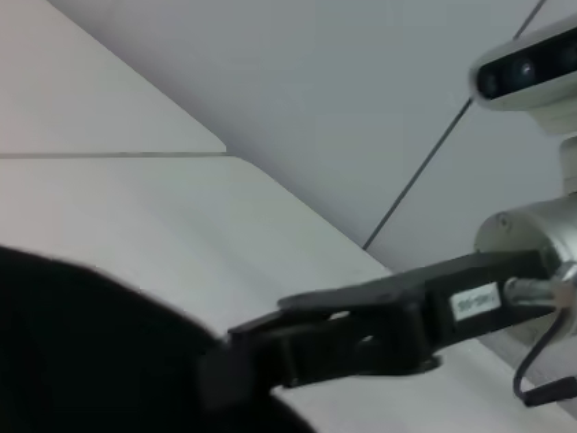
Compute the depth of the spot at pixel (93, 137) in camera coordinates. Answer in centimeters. Roughly 64.4 centimeters
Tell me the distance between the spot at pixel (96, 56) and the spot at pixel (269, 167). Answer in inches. Roughly 8.0 inches
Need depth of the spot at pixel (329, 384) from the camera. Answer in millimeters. Roughly 519 millimeters
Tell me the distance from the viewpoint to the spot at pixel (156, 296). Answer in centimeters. Roughly 48.6 centimeters
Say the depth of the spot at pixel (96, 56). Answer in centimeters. Roughly 83.4 centimeters
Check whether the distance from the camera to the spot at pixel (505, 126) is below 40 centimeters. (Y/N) N
